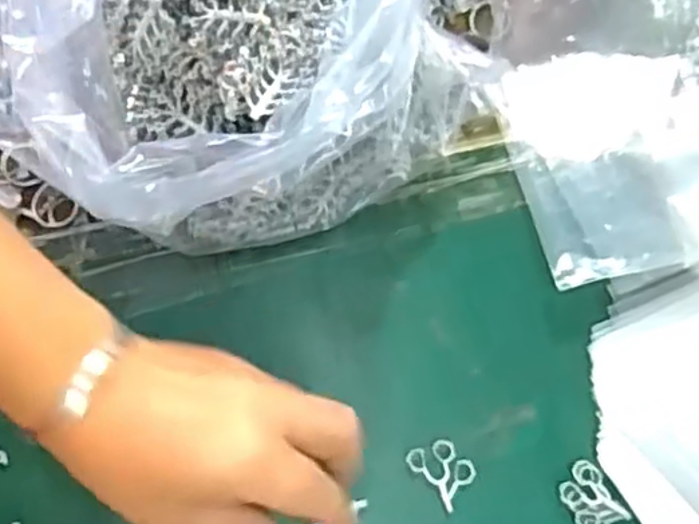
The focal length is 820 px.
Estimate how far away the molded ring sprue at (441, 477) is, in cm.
42.2
